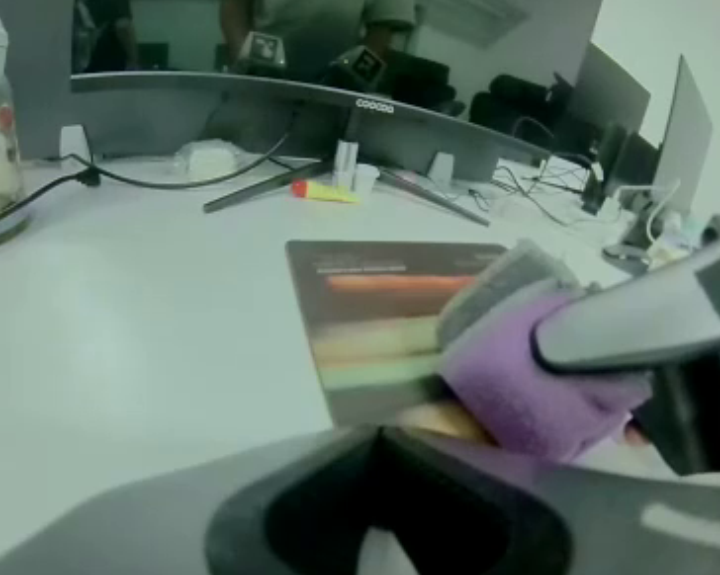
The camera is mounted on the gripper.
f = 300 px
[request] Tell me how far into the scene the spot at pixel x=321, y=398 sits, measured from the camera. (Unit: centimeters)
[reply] 12.8
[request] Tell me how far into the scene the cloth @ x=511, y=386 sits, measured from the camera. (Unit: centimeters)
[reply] 10.4
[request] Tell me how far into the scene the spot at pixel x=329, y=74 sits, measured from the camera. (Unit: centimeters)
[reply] 26.3
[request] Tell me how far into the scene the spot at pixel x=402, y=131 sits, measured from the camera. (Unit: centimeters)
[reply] 42.4
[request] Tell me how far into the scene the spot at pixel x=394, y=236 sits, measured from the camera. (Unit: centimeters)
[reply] 27.9
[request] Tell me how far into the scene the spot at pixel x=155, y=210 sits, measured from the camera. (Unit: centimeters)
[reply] 24.1
